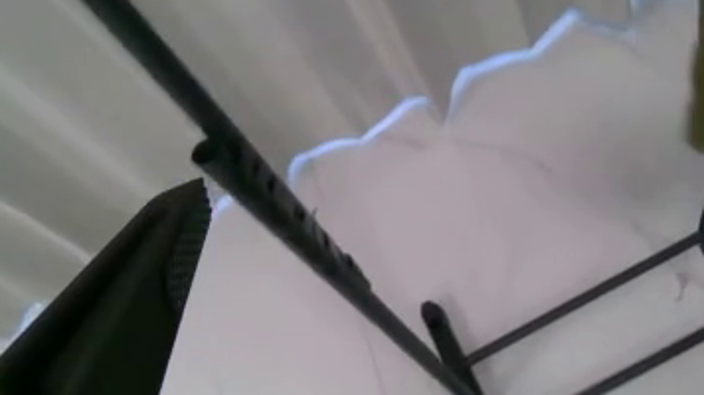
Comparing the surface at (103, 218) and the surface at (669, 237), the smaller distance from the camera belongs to the surface at (669, 237).
